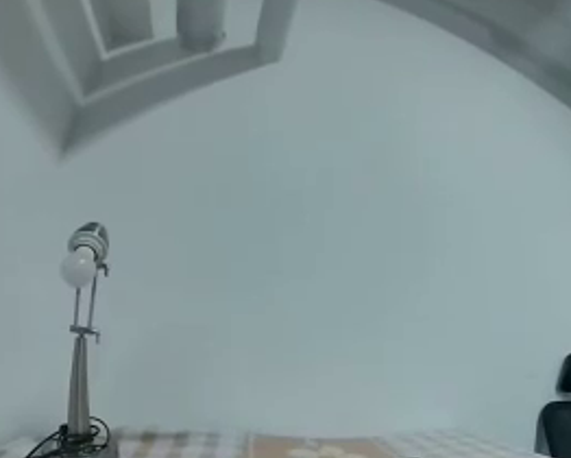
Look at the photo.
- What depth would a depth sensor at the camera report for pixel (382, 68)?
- That's 1.191 metres.
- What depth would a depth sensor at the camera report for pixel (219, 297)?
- That's 0.838 metres.
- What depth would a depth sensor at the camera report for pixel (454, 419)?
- That's 0.794 metres.
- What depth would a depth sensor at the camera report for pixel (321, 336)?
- That's 0.835 metres.
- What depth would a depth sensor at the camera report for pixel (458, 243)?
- That's 1.002 metres.
